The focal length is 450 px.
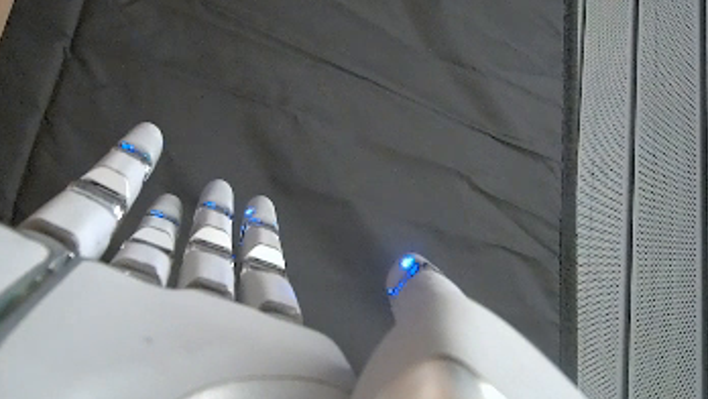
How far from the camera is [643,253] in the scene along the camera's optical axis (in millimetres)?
1441

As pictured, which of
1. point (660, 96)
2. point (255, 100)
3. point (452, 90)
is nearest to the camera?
point (255, 100)

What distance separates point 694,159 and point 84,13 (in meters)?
1.546

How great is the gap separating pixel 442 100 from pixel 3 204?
590 mm

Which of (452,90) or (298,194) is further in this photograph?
(452,90)

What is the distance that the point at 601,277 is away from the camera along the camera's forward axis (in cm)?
152.7

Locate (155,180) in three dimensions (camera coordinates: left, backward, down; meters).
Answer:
(0.228, -0.487, -0.021)

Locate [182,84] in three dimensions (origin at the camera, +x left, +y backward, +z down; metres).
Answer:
(0.211, -0.521, -0.130)

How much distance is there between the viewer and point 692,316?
130.2 cm

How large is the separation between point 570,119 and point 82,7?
0.782 metres

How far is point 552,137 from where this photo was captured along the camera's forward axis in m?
0.813

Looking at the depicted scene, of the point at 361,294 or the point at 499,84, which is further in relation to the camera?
the point at 499,84

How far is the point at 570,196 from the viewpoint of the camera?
2.649ft

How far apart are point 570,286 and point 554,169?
17.4 centimetres

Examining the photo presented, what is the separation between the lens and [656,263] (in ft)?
4.621

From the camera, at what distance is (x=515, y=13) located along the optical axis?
0.830 m

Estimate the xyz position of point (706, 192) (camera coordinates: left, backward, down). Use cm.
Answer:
(-92.2, -134.7, -2.2)

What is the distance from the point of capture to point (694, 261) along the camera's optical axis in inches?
52.39

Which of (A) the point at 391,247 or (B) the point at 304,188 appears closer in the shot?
(B) the point at 304,188

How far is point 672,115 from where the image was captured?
1472 millimetres

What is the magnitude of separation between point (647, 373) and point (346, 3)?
4.112ft

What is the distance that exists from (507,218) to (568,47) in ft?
1.172

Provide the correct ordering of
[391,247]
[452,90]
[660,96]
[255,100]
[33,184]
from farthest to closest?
[660,96], [452,90], [391,247], [255,100], [33,184]
